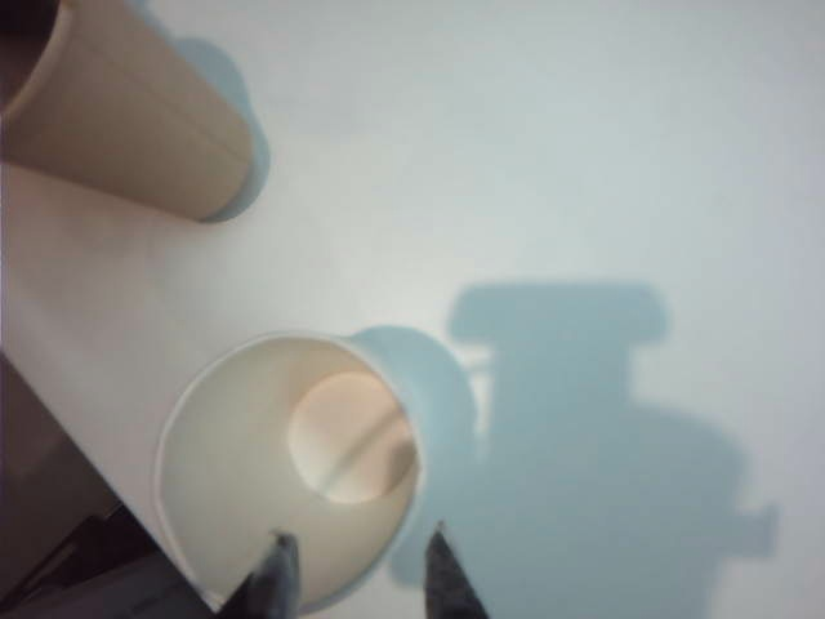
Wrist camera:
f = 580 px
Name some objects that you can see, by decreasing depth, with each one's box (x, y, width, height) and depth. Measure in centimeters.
- white paper cup: [153, 334, 269, 273], 24.0 cm
- white paper cup: [1, 0, 252, 219], 16.6 cm

